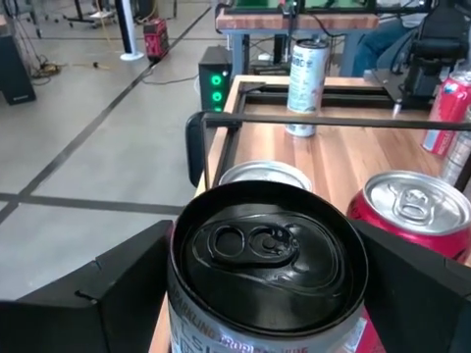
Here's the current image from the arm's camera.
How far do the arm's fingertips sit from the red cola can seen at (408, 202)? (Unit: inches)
4.1 inches
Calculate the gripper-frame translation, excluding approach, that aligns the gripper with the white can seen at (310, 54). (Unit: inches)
4.2 inches to the right and 2.7 inches up
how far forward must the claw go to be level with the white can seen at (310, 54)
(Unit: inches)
16.6 inches
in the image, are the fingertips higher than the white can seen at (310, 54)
no
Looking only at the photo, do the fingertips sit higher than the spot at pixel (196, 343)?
yes
